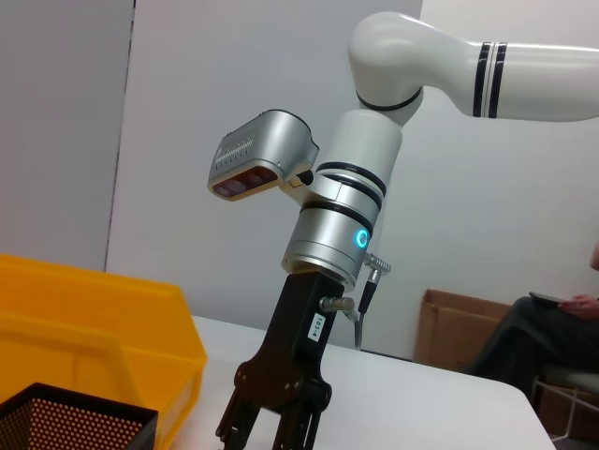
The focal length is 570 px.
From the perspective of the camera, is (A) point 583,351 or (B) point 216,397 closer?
(B) point 216,397

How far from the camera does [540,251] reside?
2.869m

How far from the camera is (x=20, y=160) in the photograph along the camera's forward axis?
0.619 metres

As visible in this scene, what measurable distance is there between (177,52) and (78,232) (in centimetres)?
28.7

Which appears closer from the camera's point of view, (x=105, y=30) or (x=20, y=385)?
(x=20, y=385)

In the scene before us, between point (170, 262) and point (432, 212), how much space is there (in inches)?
86.19

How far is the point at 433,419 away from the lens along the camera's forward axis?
605mm

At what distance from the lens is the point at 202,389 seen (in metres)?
0.592

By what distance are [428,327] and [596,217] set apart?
101.1cm

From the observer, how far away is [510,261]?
2.884m

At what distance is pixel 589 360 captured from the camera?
2.047m

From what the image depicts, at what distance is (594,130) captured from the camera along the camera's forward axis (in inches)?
108.32

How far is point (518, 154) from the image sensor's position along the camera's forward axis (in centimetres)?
279.6

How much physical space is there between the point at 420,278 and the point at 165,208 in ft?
7.368

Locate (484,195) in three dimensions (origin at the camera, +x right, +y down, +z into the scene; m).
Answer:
(0.945, -0.162, 2.839)

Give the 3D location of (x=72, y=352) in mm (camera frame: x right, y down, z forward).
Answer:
(-144, 81, 375)

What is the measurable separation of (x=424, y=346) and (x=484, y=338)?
271 millimetres

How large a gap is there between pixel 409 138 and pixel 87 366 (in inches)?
101.32

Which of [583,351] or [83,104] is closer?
[83,104]

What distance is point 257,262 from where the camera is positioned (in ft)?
2.832

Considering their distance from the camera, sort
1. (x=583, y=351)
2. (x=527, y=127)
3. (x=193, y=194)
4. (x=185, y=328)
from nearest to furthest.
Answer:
(x=185, y=328) → (x=193, y=194) → (x=583, y=351) → (x=527, y=127)

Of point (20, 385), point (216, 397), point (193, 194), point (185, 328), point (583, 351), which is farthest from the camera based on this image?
point (583, 351)

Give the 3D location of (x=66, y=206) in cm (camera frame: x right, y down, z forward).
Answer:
(-28.6, -2.7, 72.5)
